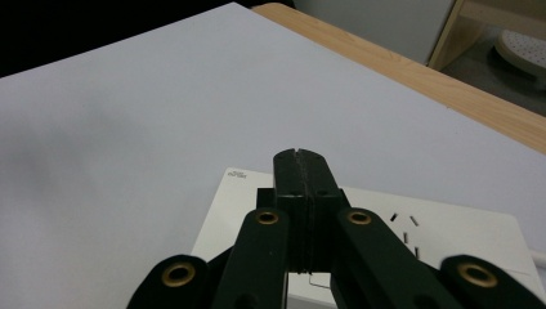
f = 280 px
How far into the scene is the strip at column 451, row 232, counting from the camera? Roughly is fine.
19 cm
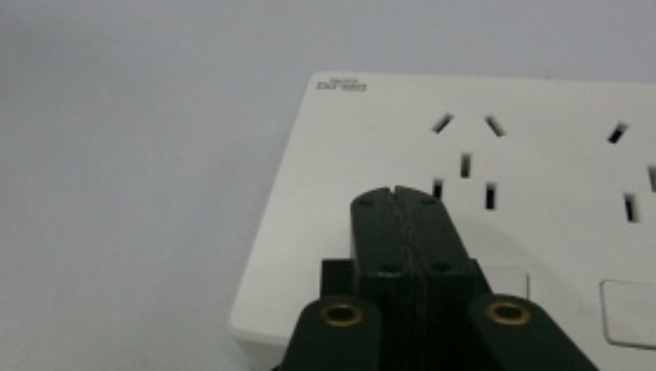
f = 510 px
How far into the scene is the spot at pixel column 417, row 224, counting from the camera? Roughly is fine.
9 cm
